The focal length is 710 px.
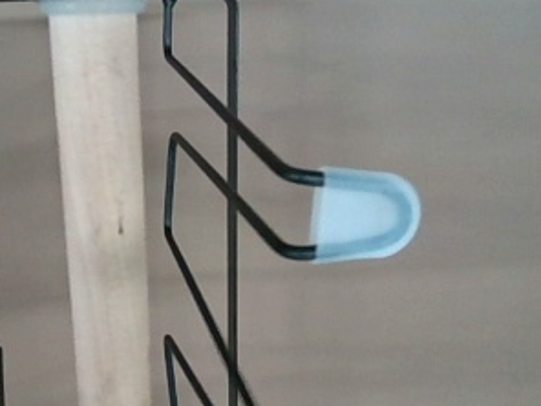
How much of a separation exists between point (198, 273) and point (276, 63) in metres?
0.119

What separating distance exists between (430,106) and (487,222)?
0.074m

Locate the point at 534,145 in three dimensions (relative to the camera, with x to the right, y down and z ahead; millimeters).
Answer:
(136, -30, 394)

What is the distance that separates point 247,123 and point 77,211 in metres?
0.258

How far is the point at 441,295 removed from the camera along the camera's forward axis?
41.3 centimetres

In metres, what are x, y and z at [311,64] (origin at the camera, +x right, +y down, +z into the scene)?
(0.019, -0.069, 0.362)

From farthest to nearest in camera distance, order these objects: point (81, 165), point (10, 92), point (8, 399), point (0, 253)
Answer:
1. point (8, 399)
2. point (0, 253)
3. point (10, 92)
4. point (81, 165)

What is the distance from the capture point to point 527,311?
0.425 m

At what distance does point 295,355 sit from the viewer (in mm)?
411

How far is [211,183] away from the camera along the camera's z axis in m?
0.373

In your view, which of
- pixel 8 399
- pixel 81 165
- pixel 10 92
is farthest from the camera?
pixel 8 399

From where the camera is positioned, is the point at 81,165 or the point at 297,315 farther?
the point at 297,315

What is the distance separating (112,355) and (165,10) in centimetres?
25.4

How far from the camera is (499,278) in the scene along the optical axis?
1.362 feet

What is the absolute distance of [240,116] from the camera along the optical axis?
365mm

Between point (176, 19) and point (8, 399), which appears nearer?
point (176, 19)

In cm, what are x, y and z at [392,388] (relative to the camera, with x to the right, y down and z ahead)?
(7.0, 11.0, 42.8)

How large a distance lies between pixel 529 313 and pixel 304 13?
21.5 cm

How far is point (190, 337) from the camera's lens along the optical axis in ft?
1.306

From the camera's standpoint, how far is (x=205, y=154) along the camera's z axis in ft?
1.206

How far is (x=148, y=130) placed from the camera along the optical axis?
14.15 inches

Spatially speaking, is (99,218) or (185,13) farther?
(185,13)
